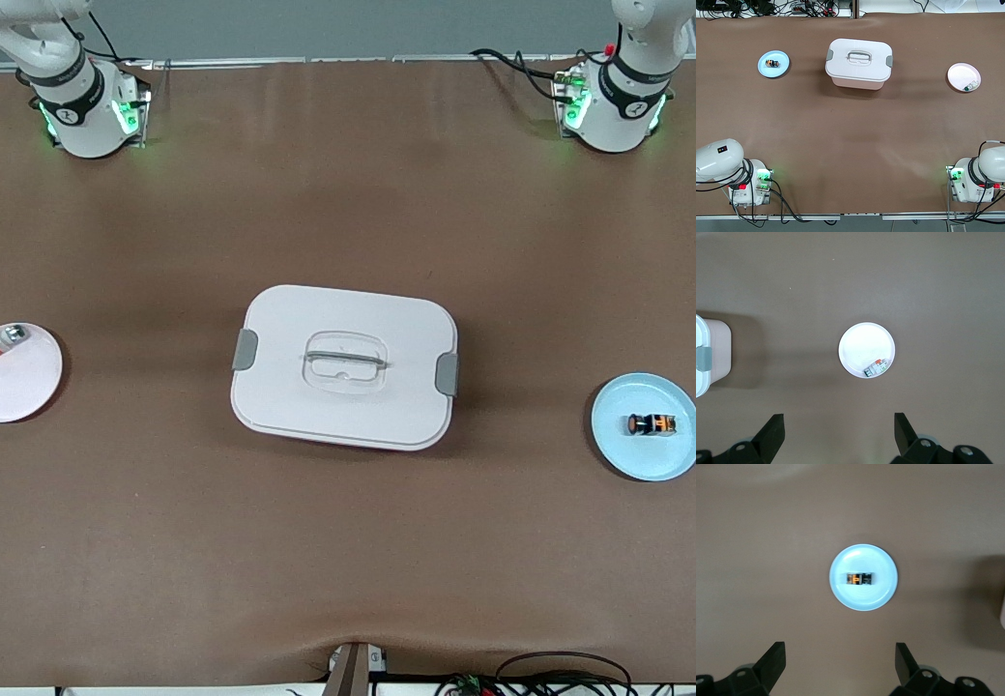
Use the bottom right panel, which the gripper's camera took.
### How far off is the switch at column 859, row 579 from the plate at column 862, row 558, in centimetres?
6.3 centimetres or so.

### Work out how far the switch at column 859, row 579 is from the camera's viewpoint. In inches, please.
I'd estimate 19.6 inches.

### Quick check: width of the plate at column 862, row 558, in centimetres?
My estimate is 18.9 centimetres.

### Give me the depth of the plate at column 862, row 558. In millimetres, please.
It's roughly 519 millimetres from the lens.

